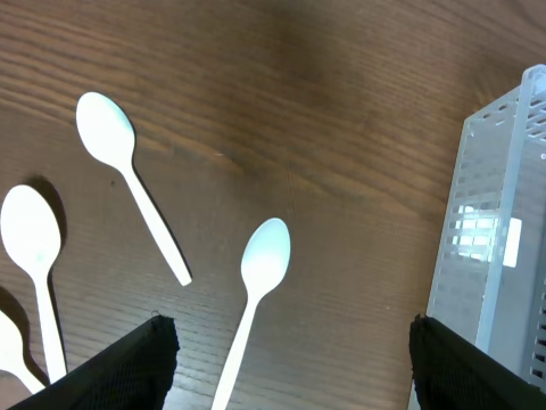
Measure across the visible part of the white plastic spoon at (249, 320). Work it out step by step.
Physical size ≈ 13.9 cm
Endpoints: (234, 386), (275, 218)
Size in the image = √((275 - 234)² + (386 - 218)²) = 173 px
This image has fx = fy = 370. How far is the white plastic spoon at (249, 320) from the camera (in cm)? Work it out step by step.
Depth = focal length · physical size / size in the image = 370 · 13.9 / 173 = 29.7 cm
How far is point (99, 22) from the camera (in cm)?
29.6
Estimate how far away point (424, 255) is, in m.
0.331
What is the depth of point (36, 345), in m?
0.271
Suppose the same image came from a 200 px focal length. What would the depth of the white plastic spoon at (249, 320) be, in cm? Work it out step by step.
Depth = focal length · physical size / size in the image = 200 · 13.9 / 173 = 16.1 cm
